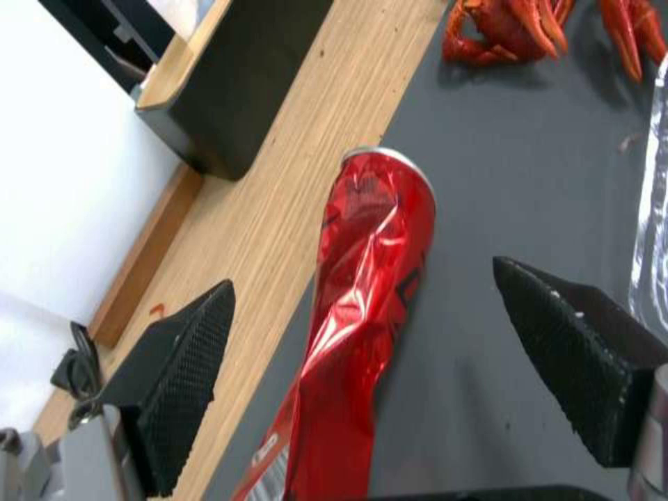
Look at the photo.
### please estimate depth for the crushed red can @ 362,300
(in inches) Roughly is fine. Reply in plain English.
Looking through the camera, the crushed red can @ 362,300 is about 6 in away.

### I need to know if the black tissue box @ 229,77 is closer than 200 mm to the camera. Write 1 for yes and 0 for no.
0

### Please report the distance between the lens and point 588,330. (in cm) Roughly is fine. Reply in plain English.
The distance from the camera to point 588,330 is 8 cm.

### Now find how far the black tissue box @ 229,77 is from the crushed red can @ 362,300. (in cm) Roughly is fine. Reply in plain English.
The 3D distance between the crushed red can @ 362,300 and the black tissue box @ 229,77 comes to 23 cm.

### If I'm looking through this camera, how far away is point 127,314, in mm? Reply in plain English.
The distance between the lens and point 127,314 is 341 mm.

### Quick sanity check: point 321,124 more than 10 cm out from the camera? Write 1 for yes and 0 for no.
1

